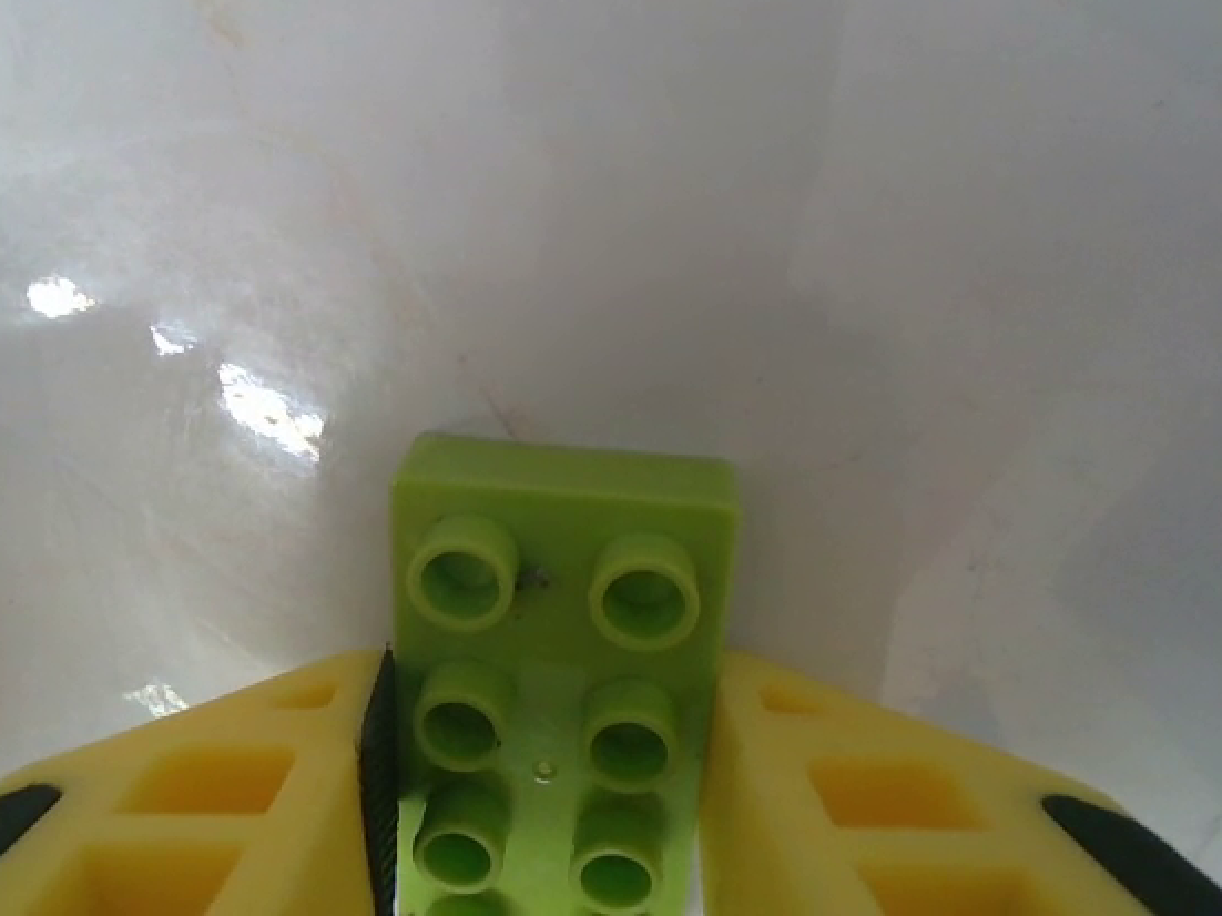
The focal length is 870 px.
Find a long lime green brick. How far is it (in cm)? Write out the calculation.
Pixel: (562, 573)
Edges: (398, 676), (715, 676)
Size in the image = 715 - 398 = 317 px
Real size ≈ 3.1 cm
Depth = focal length · real size / size in the image = 870 · 3.1 / 317 = 8.5 cm
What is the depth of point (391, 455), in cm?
8.9
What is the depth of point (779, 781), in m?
0.07
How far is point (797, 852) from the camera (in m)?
0.06
